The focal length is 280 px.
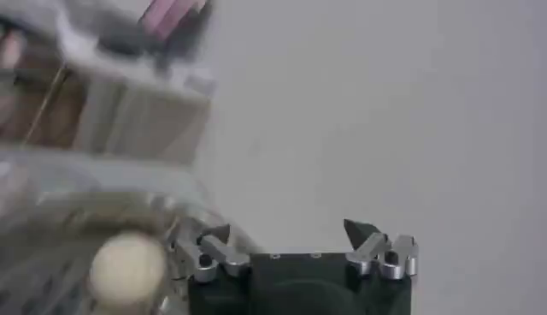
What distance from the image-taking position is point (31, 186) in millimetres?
514

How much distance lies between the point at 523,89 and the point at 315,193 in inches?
12.79

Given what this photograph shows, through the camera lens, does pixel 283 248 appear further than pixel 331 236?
Yes

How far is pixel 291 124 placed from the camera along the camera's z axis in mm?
584

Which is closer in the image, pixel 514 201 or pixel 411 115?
pixel 514 201

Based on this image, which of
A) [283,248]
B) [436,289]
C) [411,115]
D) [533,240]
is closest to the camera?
[533,240]

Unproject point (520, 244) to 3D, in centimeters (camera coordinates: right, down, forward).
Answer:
(26.5, 8.9, 29.7)

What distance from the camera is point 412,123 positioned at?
40.8 cm

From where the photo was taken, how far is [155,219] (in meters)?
0.350

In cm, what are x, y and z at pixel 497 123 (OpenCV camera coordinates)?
(26.9, -4.6, 33.3)

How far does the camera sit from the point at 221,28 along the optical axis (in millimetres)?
826

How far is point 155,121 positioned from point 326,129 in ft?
2.317

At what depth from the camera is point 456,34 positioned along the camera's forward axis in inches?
15.00

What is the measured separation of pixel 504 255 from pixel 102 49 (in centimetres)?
85.9

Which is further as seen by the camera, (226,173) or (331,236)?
(226,173)

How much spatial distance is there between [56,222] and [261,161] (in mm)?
412

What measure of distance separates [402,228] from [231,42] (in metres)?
0.653

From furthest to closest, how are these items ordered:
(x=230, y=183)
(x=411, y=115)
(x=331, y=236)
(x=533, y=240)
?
(x=230, y=183), (x=331, y=236), (x=411, y=115), (x=533, y=240)

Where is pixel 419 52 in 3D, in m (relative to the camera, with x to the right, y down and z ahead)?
(0.216, -0.163, 0.414)

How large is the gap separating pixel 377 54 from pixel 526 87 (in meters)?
0.210

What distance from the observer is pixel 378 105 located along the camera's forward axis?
452mm

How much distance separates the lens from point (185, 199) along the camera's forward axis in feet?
2.346

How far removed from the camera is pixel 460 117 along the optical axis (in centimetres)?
36.4
